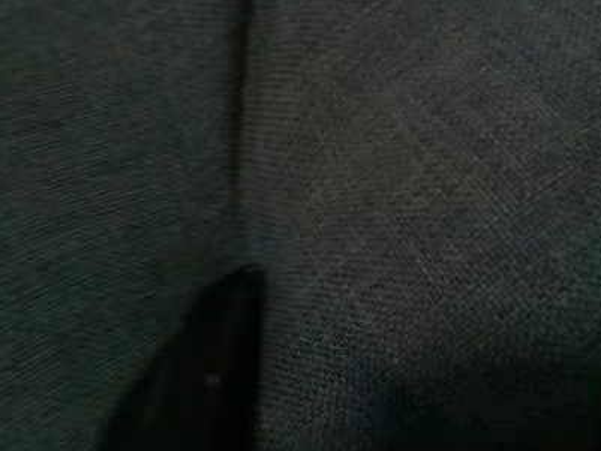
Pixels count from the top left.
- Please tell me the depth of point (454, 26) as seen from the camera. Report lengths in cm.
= 8.0
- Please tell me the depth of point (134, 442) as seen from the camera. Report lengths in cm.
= 7.0
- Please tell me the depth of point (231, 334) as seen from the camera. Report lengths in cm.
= 7.9
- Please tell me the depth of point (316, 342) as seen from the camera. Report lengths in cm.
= 7.9
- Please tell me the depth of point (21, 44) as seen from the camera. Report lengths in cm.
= 10.2
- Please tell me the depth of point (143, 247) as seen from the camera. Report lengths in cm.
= 9.9
